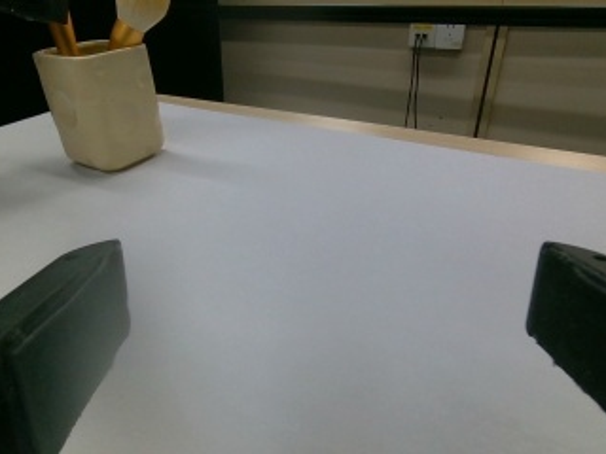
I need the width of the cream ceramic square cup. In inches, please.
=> 3.8 in
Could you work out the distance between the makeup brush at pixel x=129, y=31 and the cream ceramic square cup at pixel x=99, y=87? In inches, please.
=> 2.5 in
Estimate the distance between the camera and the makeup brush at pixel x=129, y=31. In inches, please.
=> 14.8 in
